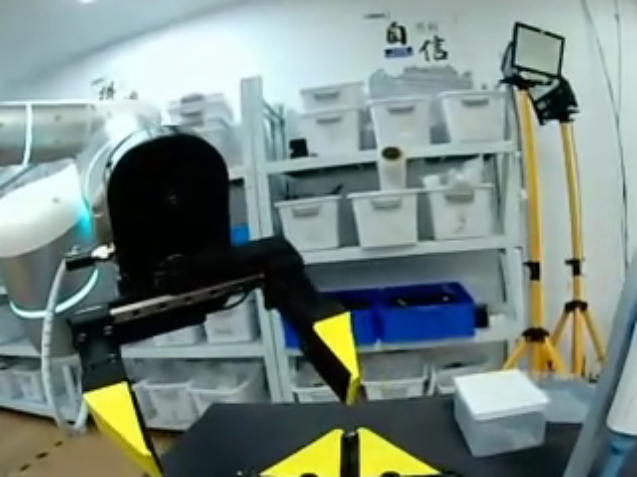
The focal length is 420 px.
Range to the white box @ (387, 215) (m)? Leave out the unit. 1.716
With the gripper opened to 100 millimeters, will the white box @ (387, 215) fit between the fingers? No.
